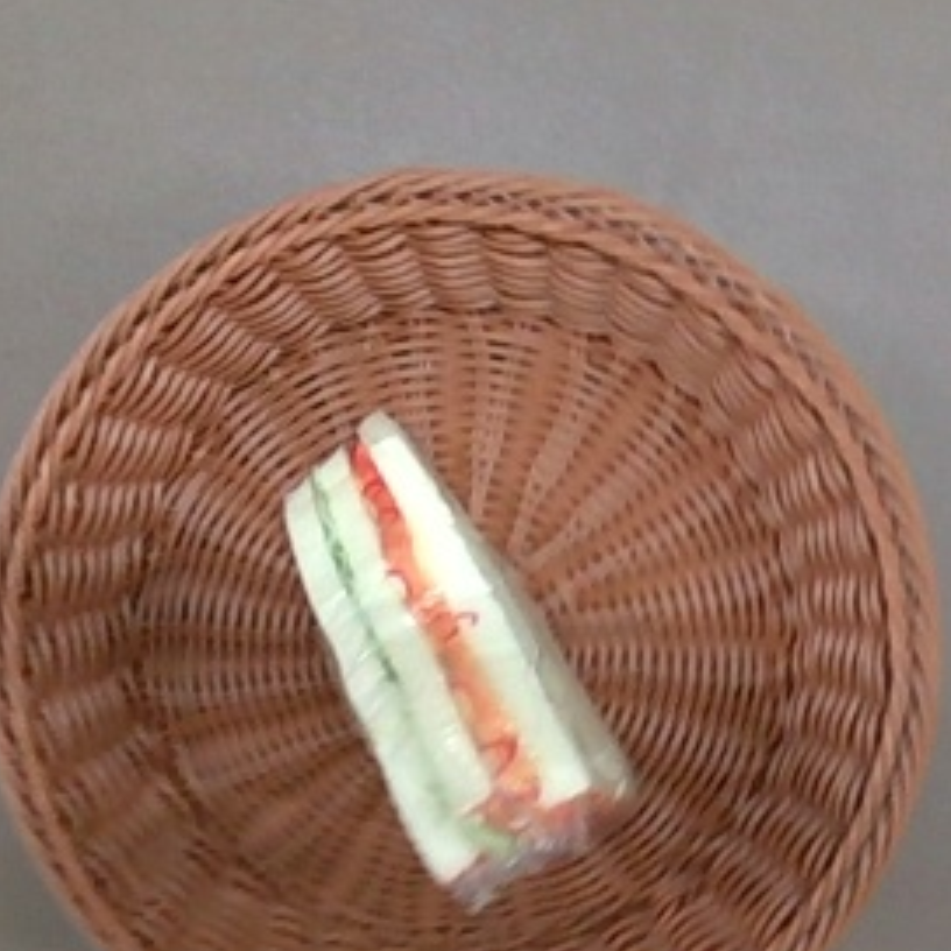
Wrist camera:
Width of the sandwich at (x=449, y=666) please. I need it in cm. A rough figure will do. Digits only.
6
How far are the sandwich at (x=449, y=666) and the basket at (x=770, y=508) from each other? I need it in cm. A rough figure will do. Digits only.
14
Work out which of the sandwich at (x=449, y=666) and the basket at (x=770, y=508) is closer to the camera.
sandwich
